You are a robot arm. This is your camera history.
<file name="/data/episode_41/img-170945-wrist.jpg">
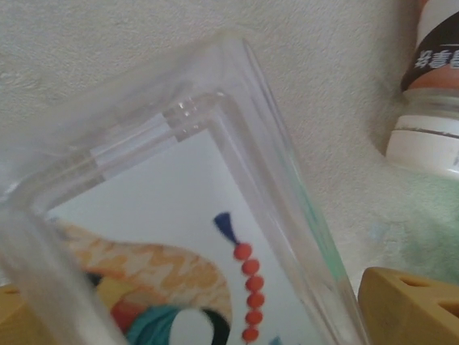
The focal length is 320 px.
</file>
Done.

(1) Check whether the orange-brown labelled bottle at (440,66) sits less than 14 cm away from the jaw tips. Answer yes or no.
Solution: Yes.
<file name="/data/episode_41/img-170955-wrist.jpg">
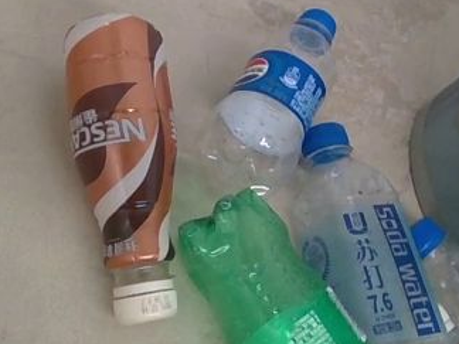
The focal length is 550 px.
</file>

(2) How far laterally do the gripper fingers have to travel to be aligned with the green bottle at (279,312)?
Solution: The side-to-side move that centers the gripper on the green bottle at (279,312) is 2.9 cm right.
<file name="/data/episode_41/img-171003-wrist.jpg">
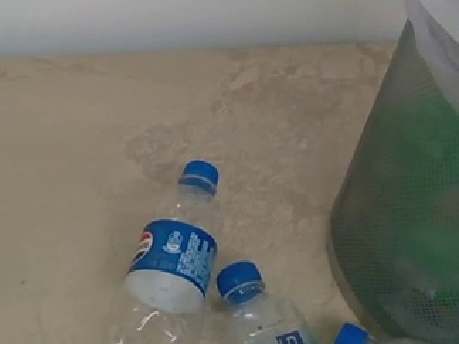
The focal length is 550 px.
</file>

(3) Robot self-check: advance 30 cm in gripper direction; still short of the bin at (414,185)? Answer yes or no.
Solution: No.
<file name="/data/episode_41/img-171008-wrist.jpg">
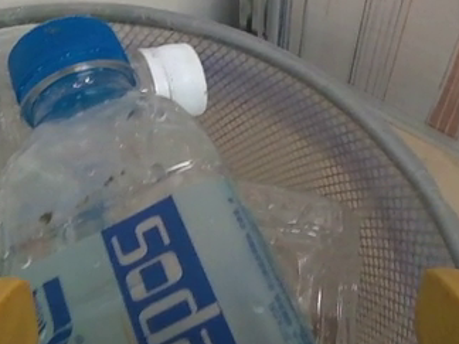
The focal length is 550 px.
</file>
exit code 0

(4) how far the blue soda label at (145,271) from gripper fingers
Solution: The blue soda label at (145,271) sits 1.7 cm from the gripper's fingertips.
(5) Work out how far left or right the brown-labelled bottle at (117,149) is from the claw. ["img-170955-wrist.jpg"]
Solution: The side-to-side move that centers the gripper on the brown-labelled bottle at (117,149) is 5.3 cm left.
